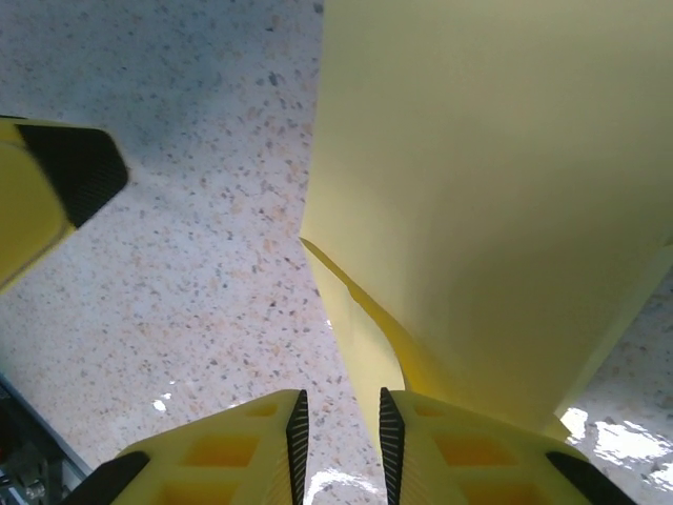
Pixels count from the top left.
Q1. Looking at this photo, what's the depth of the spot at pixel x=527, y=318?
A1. The depth is 10.5 centimetres.

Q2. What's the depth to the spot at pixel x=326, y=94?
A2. 12.9 centimetres.

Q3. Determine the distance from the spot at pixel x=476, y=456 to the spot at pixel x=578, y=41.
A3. 8.9 centimetres or so.

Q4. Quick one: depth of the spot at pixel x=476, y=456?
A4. 7.0 centimetres from the camera.

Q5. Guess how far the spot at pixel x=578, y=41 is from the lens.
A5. About 9.0 centimetres.

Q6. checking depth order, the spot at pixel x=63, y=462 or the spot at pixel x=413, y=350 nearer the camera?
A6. Closer: the spot at pixel x=413, y=350

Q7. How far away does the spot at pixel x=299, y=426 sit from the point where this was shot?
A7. The camera is 7.9 centimetres from the spot at pixel x=299, y=426.

